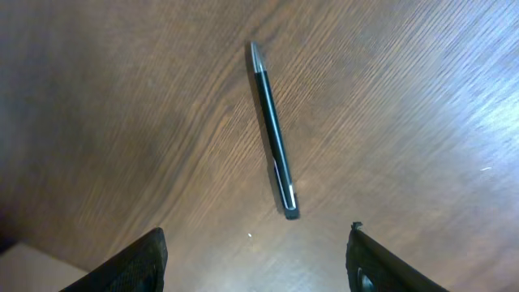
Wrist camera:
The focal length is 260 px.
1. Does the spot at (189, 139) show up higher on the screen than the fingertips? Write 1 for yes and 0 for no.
1
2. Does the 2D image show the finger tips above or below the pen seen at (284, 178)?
below
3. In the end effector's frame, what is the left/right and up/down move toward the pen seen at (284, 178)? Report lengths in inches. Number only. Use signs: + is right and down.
0.8, 1.6
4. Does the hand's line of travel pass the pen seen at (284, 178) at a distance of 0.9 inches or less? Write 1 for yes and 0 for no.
0
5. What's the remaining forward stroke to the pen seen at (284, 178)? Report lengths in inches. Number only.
4.2
